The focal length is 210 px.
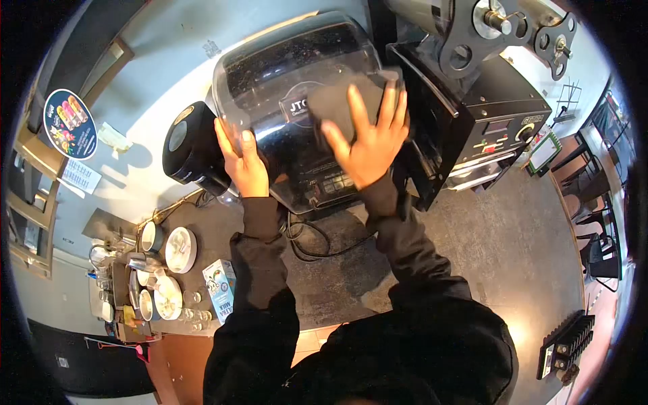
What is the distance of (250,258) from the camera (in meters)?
0.29

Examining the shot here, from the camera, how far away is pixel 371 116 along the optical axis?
260 mm

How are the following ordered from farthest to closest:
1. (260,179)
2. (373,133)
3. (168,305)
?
(168,305) > (260,179) > (373,133)

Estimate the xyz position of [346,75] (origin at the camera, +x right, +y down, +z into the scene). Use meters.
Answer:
(0.030, -0.179, 0.232)

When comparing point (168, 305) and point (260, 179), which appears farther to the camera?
point (168, 305)

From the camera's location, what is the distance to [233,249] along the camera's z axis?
1.018 feet

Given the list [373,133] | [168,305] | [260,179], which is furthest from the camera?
[168,305]

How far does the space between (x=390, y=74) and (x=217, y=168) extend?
1.107 feet

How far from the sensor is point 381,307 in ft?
1.63

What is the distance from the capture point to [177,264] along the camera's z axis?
0.64m

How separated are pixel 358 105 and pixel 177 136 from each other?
31.9 centimetres

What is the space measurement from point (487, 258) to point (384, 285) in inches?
12.47

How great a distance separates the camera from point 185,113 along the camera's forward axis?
1.030 ft

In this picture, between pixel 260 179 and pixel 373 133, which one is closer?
pixel 373 133

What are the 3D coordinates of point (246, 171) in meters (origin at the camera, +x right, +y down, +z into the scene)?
(-0.114, -0.058, 0.288)

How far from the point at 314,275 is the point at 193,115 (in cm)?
48.7

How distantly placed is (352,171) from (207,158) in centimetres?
25.9

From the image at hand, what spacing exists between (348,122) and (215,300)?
609mm

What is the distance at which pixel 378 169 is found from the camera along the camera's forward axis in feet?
0.99

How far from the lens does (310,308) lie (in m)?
0.52

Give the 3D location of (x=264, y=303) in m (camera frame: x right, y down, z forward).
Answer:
(-0.094, 0.148, 0.298)

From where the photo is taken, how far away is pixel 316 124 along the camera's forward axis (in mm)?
267
